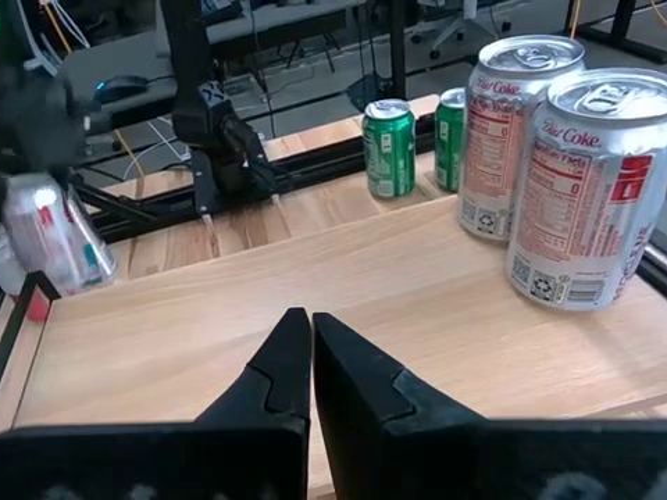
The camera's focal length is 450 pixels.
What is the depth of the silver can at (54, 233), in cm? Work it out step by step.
Real span ≈ 8.3 cm
Opposite edges: (18, 258), (81, 216)
Span in pixels = √((81 - 18)² + (258 - 216)²) = 76 px
Depth = focal length · real span / span in pixels = 450 · 8.3 / 76 = 49.1 cm
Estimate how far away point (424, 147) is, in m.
0.696
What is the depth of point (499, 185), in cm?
28.7
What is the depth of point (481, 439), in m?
0.036
